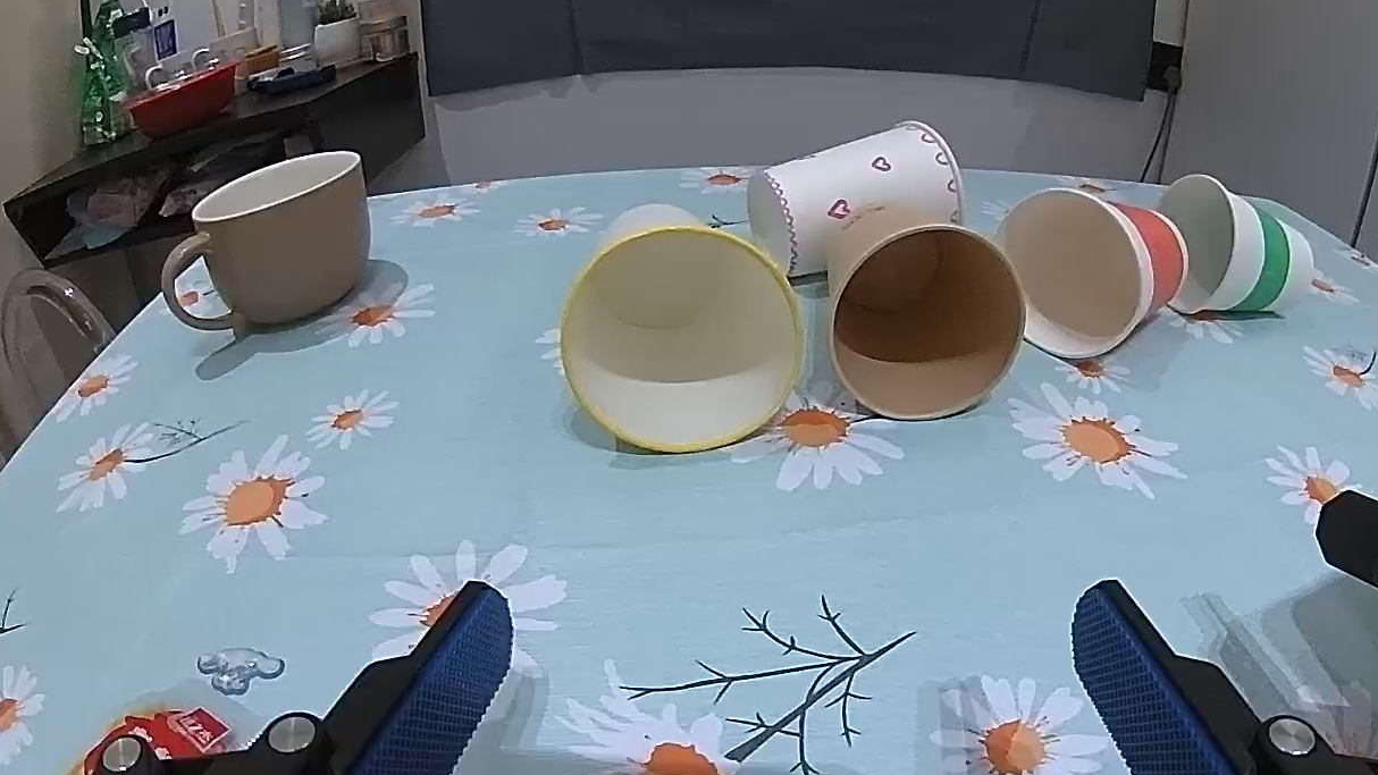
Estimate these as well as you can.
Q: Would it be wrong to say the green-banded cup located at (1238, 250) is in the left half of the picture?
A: yes
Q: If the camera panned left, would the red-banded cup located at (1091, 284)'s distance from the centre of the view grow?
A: yes
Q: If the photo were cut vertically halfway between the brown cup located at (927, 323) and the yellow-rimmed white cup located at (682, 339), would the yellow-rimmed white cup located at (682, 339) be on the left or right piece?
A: left
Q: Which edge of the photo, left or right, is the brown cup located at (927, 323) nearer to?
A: right
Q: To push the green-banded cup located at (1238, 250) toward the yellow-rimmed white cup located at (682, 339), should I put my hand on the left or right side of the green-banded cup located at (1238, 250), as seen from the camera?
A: right
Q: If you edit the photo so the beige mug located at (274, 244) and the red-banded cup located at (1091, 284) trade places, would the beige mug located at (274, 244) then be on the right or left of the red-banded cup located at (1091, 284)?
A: right
